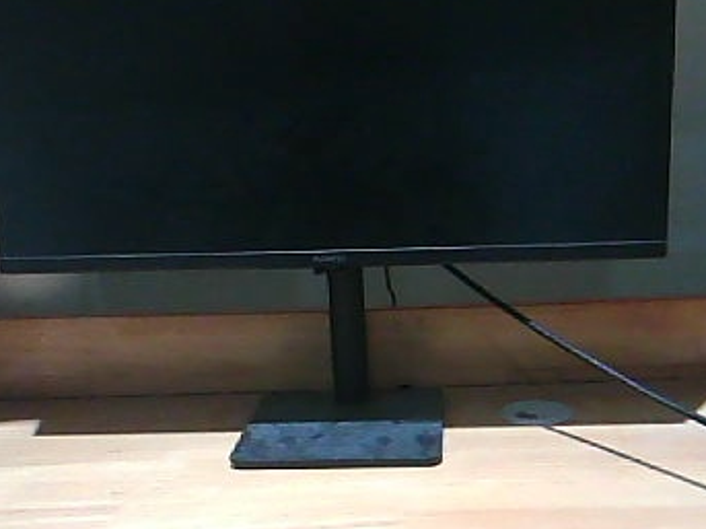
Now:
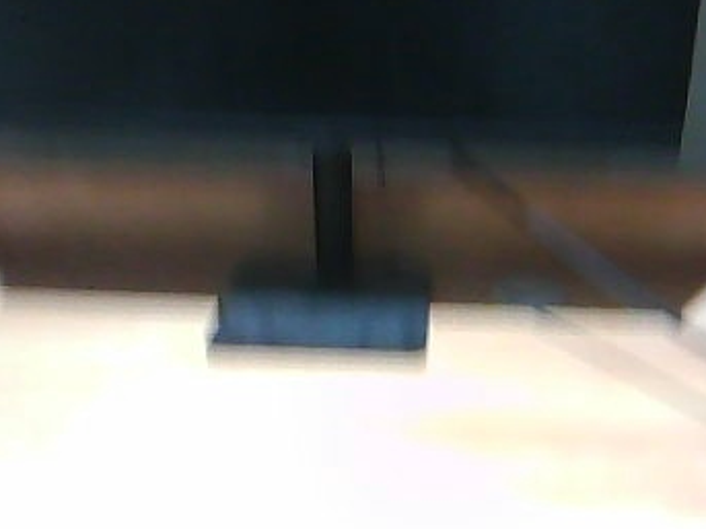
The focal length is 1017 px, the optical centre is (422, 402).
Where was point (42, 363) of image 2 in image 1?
[74, 479]
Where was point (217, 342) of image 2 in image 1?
[243, 465]
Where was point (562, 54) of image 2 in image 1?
[551, 174]
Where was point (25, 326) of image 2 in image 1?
[59, 450]
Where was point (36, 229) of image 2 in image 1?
[70, 370]
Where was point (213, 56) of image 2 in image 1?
[233, 193]
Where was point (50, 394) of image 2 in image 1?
[82, 504]
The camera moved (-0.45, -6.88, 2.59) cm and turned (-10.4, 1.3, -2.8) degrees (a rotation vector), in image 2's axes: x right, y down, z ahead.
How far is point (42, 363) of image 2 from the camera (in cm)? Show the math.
Same point in image 1: (74, 479)
Lens distortion: small
With the camera's turn undone = (74, 479) rotated by (10.4, -1.3, 2.8) degrees = (48, 276)
Parallax in y = 276 - 363 = -87 px
Pixels from centre = 276 - 402 = -126 px
Depth = (focal length * move down - pixels from centre * move ahead) / parallax = (1017 * (-6.88) - (-126) * 2.59) / (-87) = (-6996.96 - (-326.34)) / (-87) = -6670.62 / (-87) = 76.7 cm
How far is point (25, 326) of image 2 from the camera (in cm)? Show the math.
Same point in image 1: (59, 450)
Lens distortion: small
With the camera's turn undone = (59, 450) rotated by (10.4, -1.3, 2.8) degrees = (32, 245)
Parallax in y = 245 - 326 = -81 px
Pixels from centre = 245 - 402 = -157 px
Depth = (focal length * move down - pixels from centre * move ahead) / parallax = (1017 * (-6.88) - (-157) * 2.59) / (-81) = (-6996.96 - (-406.63)) / (-81) = -6590.33 / (-81) = 81.4 cm
